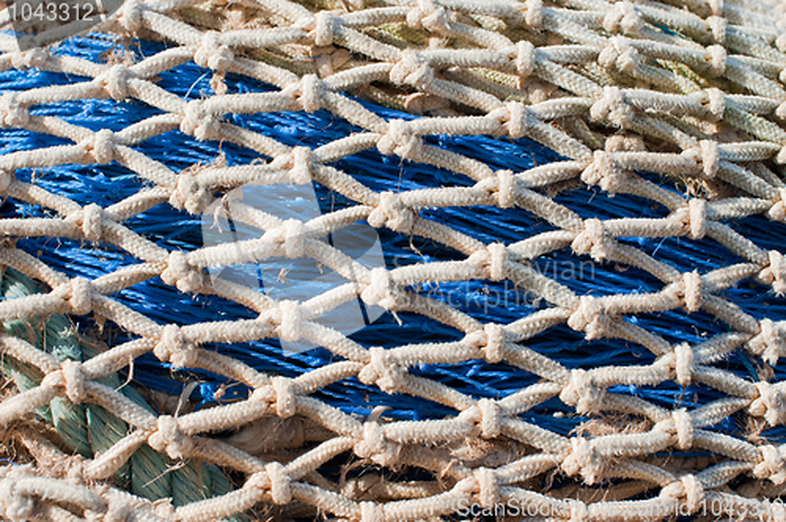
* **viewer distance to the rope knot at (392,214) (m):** 0.367
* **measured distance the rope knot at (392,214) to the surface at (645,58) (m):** 0.133
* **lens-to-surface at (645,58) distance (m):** 0.406
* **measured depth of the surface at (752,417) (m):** 0.396
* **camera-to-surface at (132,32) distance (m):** 0.384
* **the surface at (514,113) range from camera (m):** 0.378
